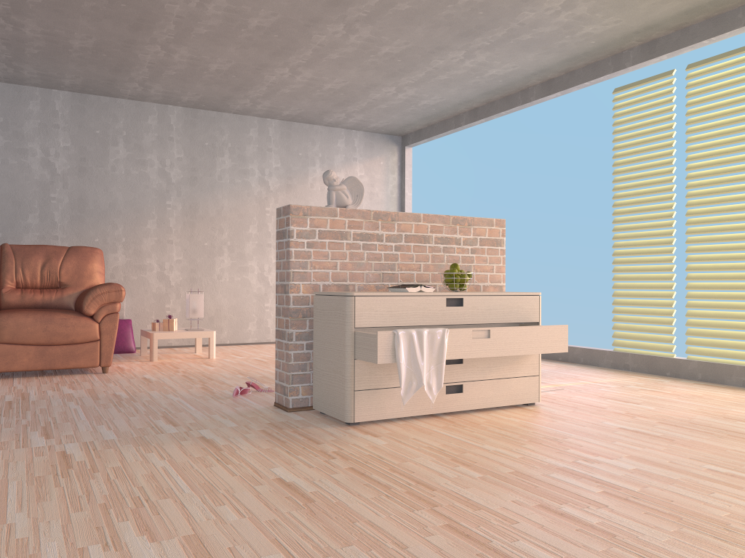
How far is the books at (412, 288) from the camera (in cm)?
330.0
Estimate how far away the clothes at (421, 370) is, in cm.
288.0
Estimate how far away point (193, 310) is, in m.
5.711
